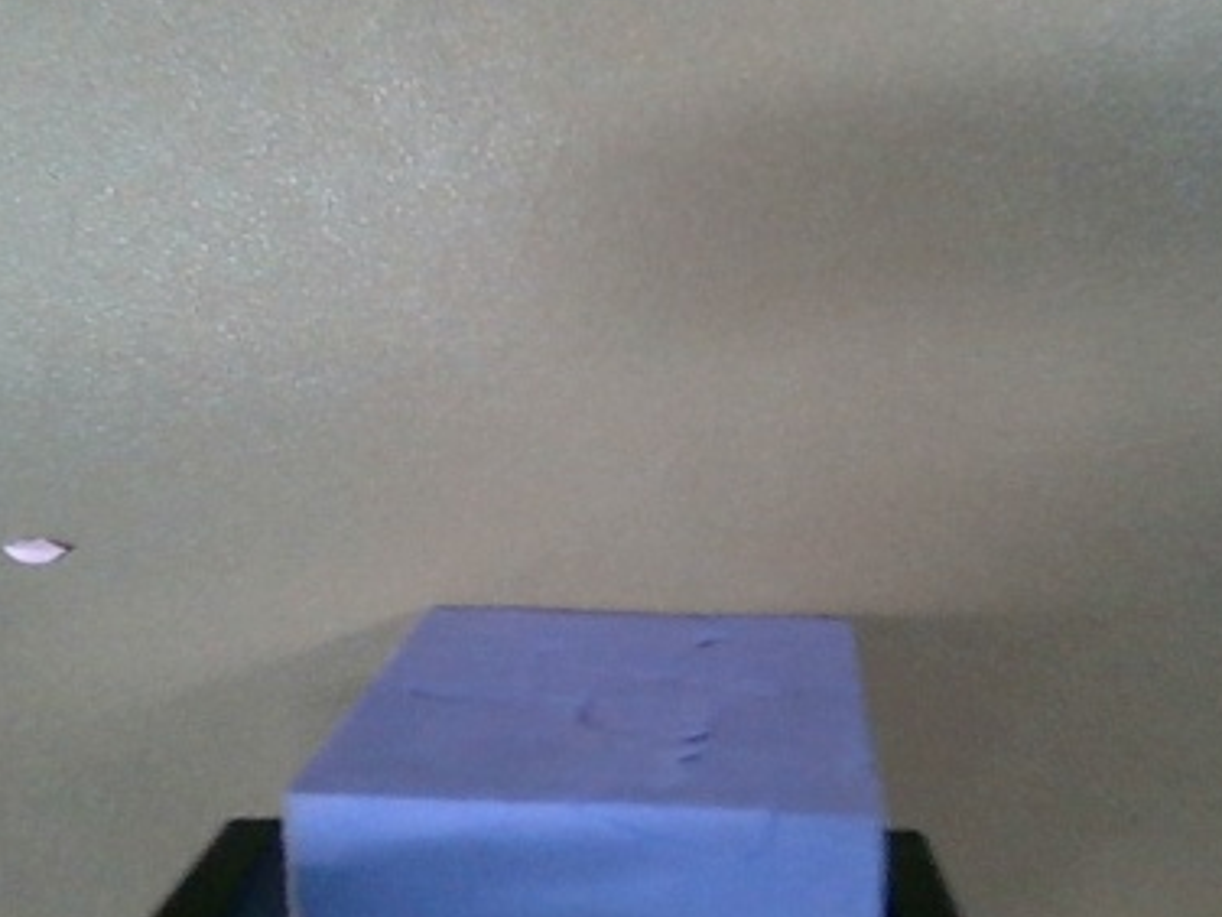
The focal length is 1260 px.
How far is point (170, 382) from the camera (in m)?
0.182
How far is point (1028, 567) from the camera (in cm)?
18.1
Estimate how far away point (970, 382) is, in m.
0.177
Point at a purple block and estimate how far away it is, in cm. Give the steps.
Pixel: (589, 830)
Edge pixels: (300, 905), (882, 905)
Apparent size = 882 - 300 = 582 px
True size: about 6.0 cm
Distance = focal length * true size / apparent size = 1260 * 6.0 / 582 = 13.0 cm
